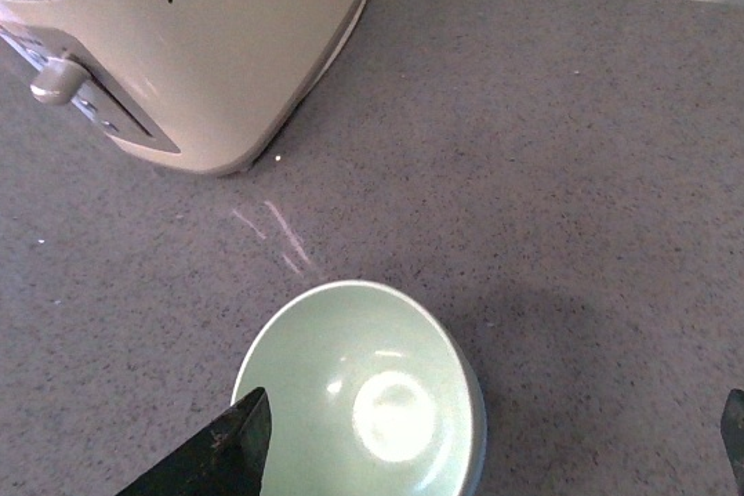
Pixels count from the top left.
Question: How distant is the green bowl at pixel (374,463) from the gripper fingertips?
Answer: Around 22.6 centimeters

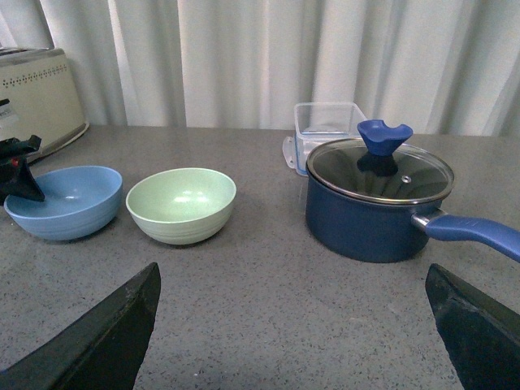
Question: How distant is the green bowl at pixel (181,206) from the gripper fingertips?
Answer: Around 37.8 centimeters

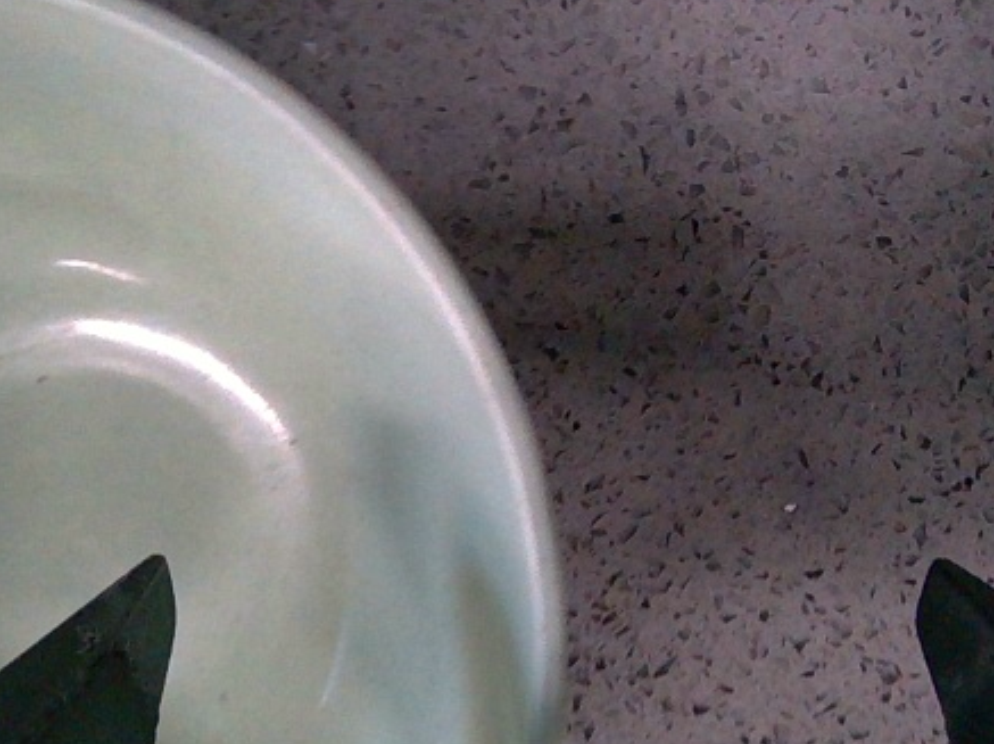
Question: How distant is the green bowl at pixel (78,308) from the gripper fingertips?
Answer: Around 7.4 centimeters

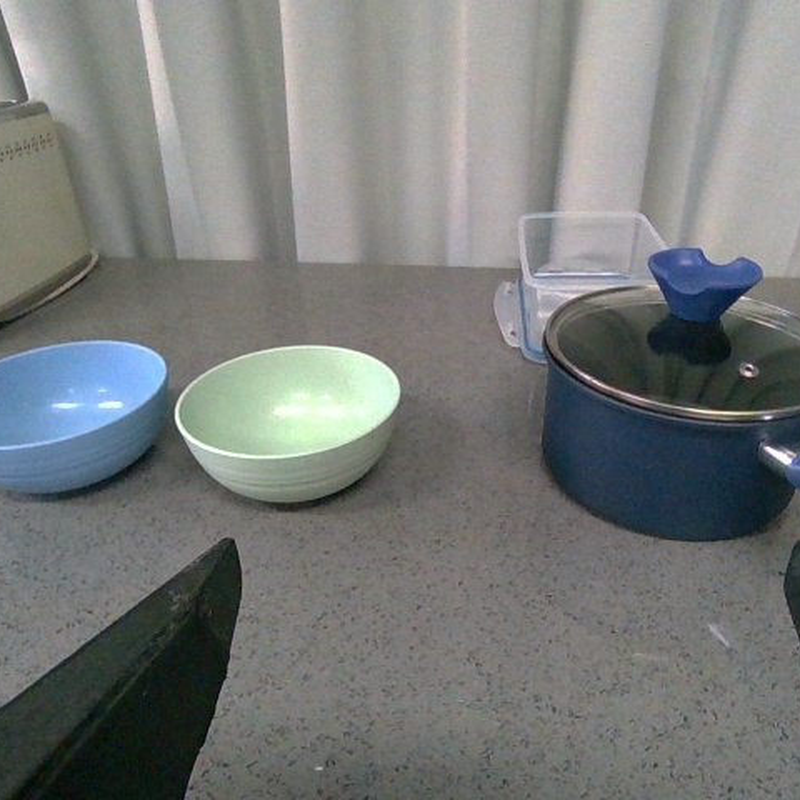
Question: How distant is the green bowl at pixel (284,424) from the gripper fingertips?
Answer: Around 37.8 centimeters

